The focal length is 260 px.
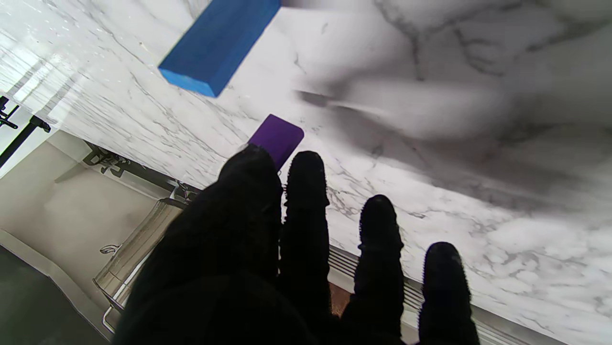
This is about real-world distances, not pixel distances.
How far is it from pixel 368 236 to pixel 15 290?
2.995 ft

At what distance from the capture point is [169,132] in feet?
0.955

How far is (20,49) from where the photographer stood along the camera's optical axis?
10.48 inches

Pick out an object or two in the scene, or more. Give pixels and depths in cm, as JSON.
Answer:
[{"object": "purple domino", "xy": [276, 139], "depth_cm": 11.9}, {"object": "blue domino", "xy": [217, 43], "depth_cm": 8.0}]

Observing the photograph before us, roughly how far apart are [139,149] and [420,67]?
0.512 metres

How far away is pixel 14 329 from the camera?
58.4 cm

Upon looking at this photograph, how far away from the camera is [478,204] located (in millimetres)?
147

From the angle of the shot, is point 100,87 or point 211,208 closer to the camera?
point 211,208

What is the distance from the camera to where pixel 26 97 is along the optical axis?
0.507 meters

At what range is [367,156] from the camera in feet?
0.507

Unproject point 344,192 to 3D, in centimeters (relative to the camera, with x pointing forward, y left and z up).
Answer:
(22.1, -3.7, -0.8)

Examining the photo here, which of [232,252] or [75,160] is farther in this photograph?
[75,160]

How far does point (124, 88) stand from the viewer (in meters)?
0.234

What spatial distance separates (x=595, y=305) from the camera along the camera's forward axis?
0.656 feet

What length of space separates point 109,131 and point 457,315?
0.545 metres

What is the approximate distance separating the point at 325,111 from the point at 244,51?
0.060 metres

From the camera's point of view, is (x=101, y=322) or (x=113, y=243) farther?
(x=113, y=243)

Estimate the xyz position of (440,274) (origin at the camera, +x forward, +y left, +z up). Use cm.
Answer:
(14.2, -7.7, -5.0)
